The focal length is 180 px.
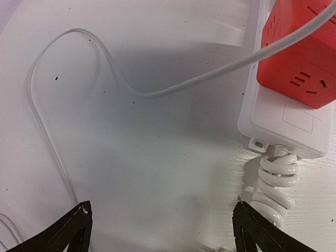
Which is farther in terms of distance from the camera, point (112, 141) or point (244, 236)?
point (112, 141)

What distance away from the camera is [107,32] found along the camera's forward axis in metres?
0.174

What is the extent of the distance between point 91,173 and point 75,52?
0.431 feet

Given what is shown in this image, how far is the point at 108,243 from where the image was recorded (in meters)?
0.126

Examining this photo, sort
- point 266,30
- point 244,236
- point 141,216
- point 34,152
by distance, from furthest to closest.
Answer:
point 34,152 → point 141,216 → point 266,30 → point 244,236

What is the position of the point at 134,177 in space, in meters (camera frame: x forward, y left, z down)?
(0.137, 0.023, 0.044)

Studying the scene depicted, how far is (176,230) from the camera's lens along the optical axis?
0.124m

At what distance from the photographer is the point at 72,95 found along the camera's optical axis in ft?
0.528

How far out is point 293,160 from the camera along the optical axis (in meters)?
0.102

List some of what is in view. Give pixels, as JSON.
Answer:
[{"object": "thin white wire", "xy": [107, 54]}, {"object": "coiled white cord", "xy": [273, 181]}]

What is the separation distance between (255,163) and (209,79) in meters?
0.081

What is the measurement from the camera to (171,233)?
0.124 meters

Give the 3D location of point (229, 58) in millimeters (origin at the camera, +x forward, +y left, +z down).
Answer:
(152, -62, -60)

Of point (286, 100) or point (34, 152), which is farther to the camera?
point (34, 152)

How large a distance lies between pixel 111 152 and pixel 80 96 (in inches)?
2.48

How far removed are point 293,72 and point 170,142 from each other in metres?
0.101

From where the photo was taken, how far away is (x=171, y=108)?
0.481ft

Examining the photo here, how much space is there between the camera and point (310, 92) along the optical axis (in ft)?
0.296
